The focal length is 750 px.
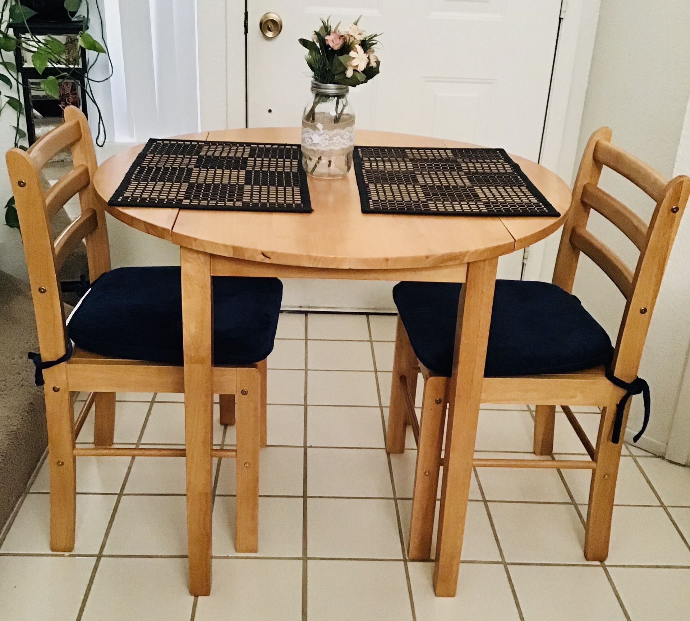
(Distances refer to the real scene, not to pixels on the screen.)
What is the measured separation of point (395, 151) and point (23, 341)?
4.13ft

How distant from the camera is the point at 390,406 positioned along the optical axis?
2102mm

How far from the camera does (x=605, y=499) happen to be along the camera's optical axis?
169 centimetres

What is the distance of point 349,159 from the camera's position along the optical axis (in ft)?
5.60

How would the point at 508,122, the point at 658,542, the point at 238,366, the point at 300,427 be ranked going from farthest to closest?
the point at 508,122
the point at 300,427
the point at 658,542
the point at 238,366

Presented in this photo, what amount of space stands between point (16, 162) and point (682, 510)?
1.76 metres

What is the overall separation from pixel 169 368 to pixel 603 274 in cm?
149

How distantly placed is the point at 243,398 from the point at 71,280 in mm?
1425

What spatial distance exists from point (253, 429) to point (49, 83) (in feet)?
4.53

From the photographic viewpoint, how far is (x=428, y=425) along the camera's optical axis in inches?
62.6

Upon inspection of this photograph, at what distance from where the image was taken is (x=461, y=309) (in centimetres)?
144

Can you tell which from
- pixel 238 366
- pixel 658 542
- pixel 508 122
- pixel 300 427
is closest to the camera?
pixel 238 366

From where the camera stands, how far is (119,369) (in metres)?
1.55

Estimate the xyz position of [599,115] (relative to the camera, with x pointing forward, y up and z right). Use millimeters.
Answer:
(2486, 642, 839)

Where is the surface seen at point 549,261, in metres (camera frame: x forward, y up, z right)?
(2.86, 0.19, 0.77)

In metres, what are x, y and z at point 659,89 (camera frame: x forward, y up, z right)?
(2.11, 0.62, 0.88)

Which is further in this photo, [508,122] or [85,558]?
[508,122]

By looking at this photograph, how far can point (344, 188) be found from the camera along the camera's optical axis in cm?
164

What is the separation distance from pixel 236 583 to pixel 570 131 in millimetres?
1881

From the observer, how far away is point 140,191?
1.50m

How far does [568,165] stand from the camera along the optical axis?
268 centimetres

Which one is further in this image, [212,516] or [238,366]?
[212,516]

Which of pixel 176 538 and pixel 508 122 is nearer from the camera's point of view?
pixel 176 538
